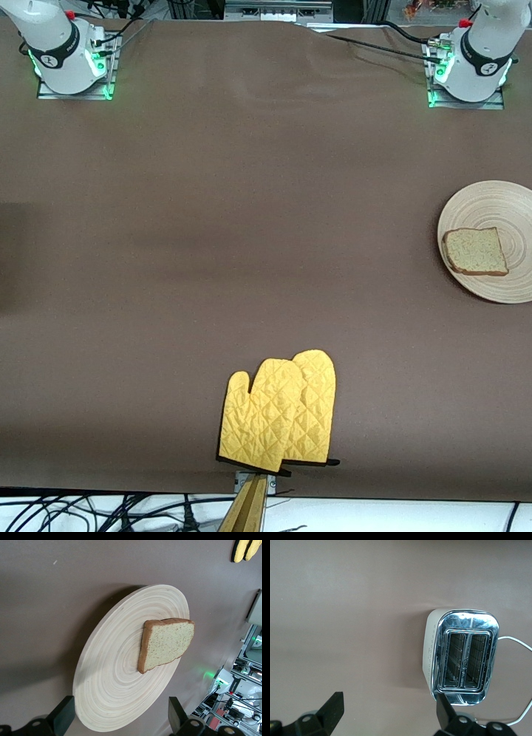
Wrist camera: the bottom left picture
How far should you strafe to line up with the pale wooden plate located at (110, 687)?
3.0 cm to the left.
How far is the pale wooden plate located at (110, 687) in front of your fingers, counting only the gripper's forward direction?
About 12.5 cm.
